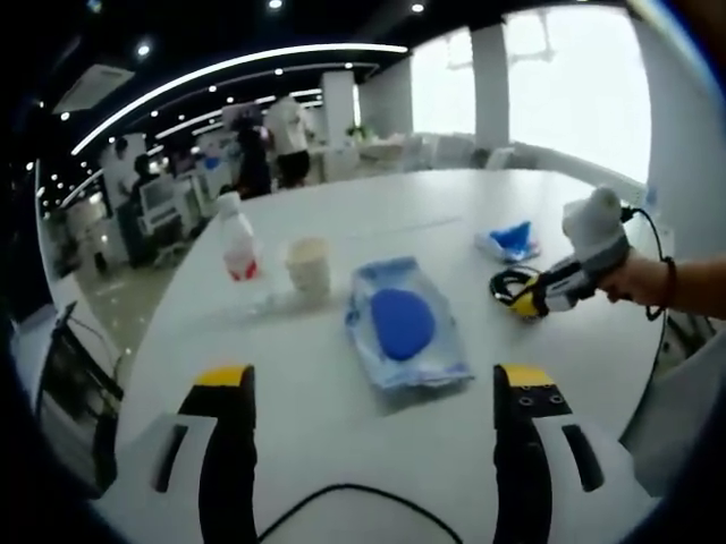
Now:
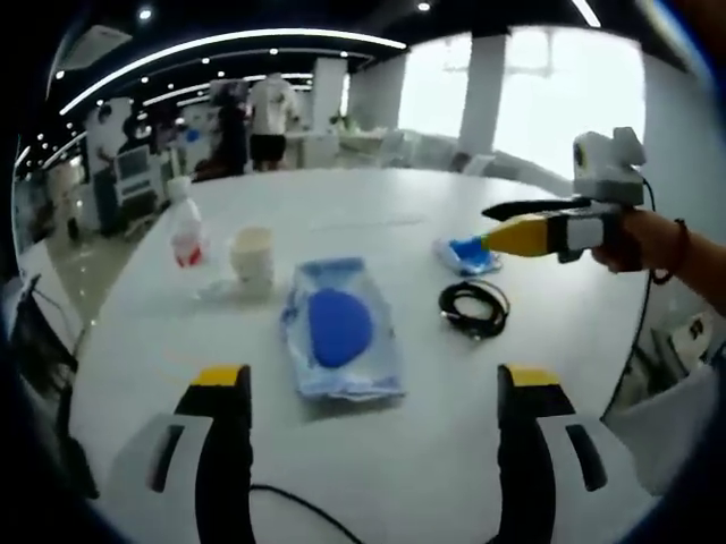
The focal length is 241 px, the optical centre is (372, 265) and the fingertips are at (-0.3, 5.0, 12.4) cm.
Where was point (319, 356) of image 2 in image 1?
[388, 352]
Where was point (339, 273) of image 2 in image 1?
[395, 273]
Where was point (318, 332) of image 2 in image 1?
[384, 330]
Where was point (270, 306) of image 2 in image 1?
[331, 311]
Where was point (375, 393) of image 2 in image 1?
[448, 379]
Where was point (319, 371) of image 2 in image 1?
[391, 365]
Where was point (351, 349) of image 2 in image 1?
[417, 342]
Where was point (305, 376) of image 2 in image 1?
[379, 371]
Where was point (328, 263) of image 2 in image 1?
[383, 265]
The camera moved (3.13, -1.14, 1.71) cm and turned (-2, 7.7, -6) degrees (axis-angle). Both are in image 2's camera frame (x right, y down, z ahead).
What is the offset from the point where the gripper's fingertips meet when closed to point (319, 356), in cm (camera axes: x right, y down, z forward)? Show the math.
In image 1: (388, 352)
Lens distortion: too large to triangulate
Estimated depth ≈ 23.9 cm
Right of the camera ≈ -5.7 cm
Down from the camera ≈ 9.7 cm
From the fingertips = (right, down, depth) - fingertips = (-5.7, 9.7, 23.9) - (-0.3, 5.0, 12.4) = (-5.4, 4.7, 11.5) cm
Is that point where the fingertips would close? no
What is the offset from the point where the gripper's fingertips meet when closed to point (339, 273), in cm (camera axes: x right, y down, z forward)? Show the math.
In image 1: (395, 273)
Lens distortion: small
Without the rotation = (395, 273) rotated by (2, -7.7, 6) degrees = (362, 265)
Shift in x = 362 - 339 = 23 px
Pixels from centre = 362 - 372 = -10 px
Depth = (focal length · move right - pixels from centre · move ahead) / shift = (241 · 3.13 - (-10) · 1.71) / 23 = (754.33 - (-17.1)) / 23 = 771.43 / 23 = 33.5 cm
Right of the camera = (x - centre x) · depth / focal length = (339 - 372) · 33.5 / 241 = -4.6 cm
Down from the camera = (y - centre y) · depth / focal length = (273 - 265) · 33.5 / 241 = 1.1 cm
From the fingertips = (right, down, depth) - fingertips = (-4.6, 1.1, 33.5) - (-0.3, 5.0, 12.4) = (-4.3, -3.9, 21.1) cm
Is that point where the fingertips would close? no
